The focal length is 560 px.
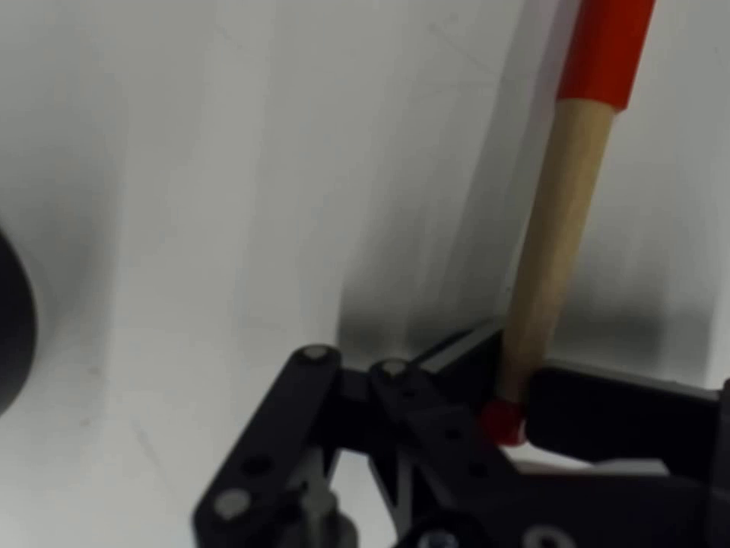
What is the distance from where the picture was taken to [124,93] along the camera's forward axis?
0.151 meters

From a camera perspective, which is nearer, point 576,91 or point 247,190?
point 576,91

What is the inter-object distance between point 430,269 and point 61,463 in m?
0.123

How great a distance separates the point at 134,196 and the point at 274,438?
8.7cm

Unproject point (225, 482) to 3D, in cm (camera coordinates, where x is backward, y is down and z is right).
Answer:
(-9.2, 3.4, -2.2)

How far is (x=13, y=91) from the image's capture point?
153mm

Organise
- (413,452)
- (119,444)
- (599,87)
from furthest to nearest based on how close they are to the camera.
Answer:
1. (119,444)
2. (599,87)
3. (413,452)

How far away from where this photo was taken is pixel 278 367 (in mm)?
162

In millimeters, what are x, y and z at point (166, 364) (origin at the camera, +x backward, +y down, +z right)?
(-164, 26, -57)

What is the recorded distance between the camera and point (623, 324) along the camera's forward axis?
153mm

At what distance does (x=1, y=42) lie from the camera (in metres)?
0.151

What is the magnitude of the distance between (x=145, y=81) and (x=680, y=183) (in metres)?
0.145

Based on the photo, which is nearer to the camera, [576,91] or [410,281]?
[576,91]

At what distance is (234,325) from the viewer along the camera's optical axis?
16.0cm

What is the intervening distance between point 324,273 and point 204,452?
2.55 inches

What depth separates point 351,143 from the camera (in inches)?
5.89

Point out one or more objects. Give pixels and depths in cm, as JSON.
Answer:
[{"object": "marker", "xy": [563, 202], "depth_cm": 13.0}]

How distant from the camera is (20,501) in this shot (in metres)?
0.174
